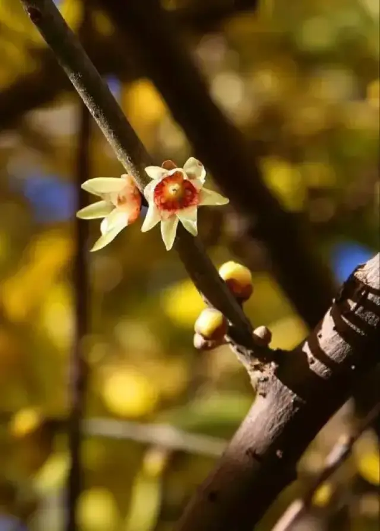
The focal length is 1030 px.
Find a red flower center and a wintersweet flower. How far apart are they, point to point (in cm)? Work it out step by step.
Red flower center: at (175, 193), depth ≈ 26.9 cm
Wintersweet flower: at (177, 197), depth ≈ 26.8 cm
Difference in the image plane ≈ 0.1 cm
Depth difference = 26.9 - 26.8 = 0.1 cm
Total distance = √(difference in the image plane² + depth difference²) = √(0.1² + 0.1²) = 0.1 cm
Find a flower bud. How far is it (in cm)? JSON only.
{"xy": [237, 280], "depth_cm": 30.0}
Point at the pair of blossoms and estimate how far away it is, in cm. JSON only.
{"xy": [160, 197], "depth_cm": 26.7}
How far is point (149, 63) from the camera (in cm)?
40.0
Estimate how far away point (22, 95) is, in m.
0.442
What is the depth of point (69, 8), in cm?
45.0
